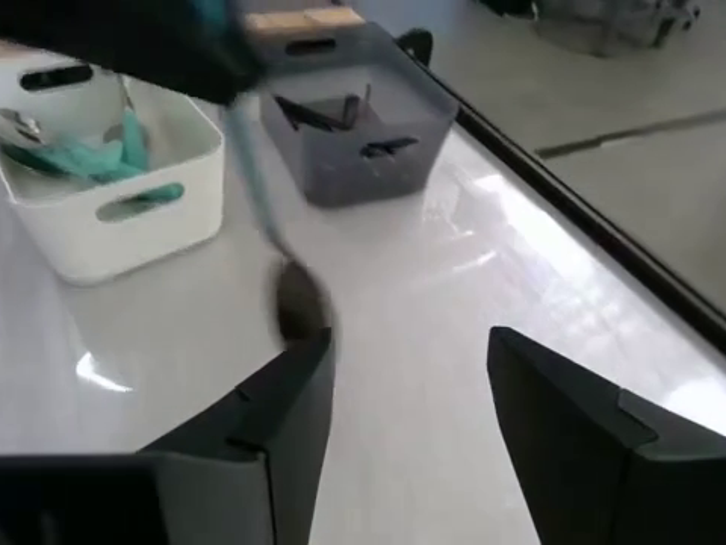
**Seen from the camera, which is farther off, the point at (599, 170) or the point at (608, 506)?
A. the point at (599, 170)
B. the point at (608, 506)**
A.

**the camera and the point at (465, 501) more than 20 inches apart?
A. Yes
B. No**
B.

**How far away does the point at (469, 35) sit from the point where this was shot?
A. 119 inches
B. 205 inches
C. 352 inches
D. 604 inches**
A.

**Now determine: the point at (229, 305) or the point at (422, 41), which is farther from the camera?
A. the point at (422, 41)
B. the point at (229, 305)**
A.

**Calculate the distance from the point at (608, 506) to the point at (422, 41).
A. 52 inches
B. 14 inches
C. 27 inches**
C.

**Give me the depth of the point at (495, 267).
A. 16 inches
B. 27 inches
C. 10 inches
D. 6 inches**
A.

